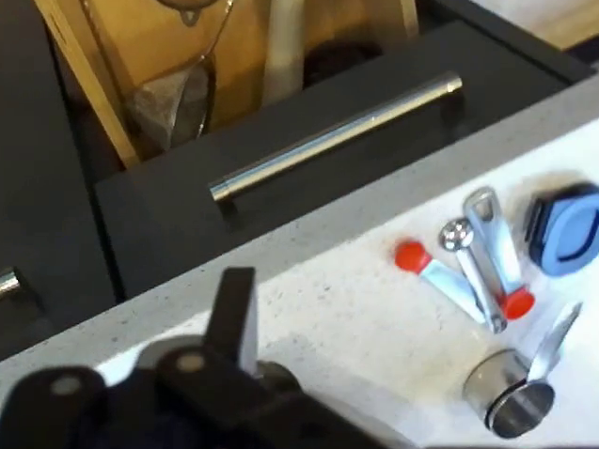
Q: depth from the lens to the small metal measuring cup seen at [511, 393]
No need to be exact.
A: approx. 0.46 m
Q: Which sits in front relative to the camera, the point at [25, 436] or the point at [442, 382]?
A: the point at [25, 436]
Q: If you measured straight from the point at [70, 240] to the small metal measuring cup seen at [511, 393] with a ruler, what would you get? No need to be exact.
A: approx. 0.30 m
